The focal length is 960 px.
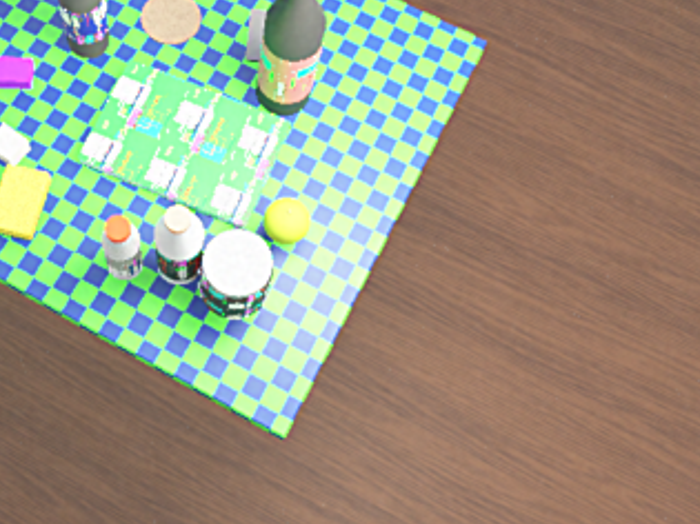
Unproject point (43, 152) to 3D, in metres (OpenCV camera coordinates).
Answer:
(-0.409, -0.146, 1.237)

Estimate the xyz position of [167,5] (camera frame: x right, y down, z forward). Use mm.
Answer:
(-259, -367, 1330)

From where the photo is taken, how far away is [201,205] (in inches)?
48.47

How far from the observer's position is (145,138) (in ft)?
4.094

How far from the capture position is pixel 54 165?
1234mm

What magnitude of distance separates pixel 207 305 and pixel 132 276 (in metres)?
0.104

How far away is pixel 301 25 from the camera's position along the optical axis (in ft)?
3.640

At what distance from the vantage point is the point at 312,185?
1282 millimetres

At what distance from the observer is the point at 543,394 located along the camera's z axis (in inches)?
86.82

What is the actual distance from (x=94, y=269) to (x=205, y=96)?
281 mm

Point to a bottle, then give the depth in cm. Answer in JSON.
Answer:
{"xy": [292, 43], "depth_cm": 112.8}

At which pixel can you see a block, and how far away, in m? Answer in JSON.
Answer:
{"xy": [10, 72], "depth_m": 1.239}

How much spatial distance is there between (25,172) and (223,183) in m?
0.258

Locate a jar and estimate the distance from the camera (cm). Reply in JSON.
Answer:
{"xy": [236, 274], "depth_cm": 111.9}

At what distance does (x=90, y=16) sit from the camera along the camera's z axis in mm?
1193

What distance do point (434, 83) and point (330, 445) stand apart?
991mm

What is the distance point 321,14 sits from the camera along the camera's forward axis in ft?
3.688
